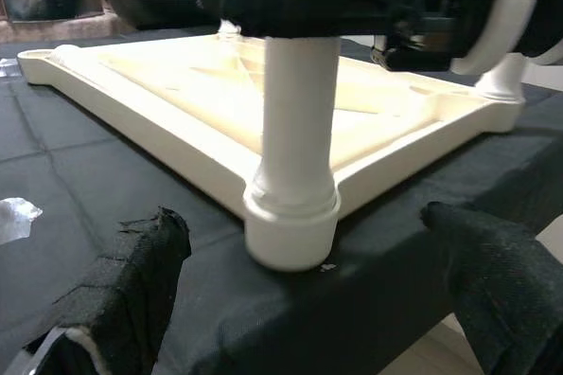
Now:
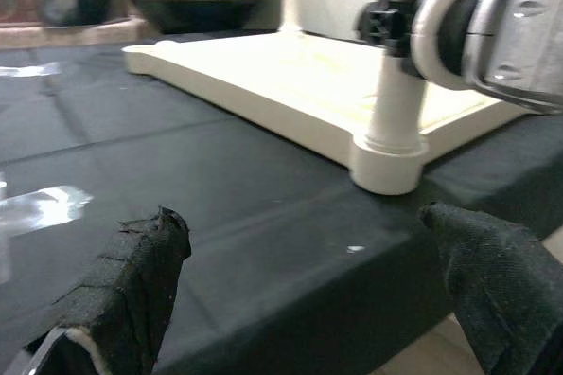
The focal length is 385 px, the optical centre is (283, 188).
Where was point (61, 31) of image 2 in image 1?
[29, 26]
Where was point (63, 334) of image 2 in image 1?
on the gripper
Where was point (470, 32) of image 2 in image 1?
moved
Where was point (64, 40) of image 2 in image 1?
[32, 35]
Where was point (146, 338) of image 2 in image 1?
on the gripper
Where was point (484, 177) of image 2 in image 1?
[464, 183]
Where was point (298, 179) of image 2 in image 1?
hidden
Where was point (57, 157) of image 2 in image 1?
[9, 166]
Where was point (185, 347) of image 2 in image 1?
out of view
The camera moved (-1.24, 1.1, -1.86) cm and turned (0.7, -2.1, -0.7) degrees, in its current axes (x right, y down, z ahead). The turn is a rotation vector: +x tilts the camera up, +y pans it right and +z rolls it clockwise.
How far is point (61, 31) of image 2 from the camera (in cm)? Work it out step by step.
In image 1: (29, 26)
Lens distortion: small
Corrected for the turn = (29, 26) rotated by (-0.7, 2.1, 0.7) degrees = (52, 32)
Parallax in x = 52 - 61 = -9 px, too small to triangulate
Depth by eye: about 105.8 cm
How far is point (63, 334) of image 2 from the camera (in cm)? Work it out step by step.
In image 1: it moves with the camera, so can't triangulate
Depth by eye: about 5.7 cm
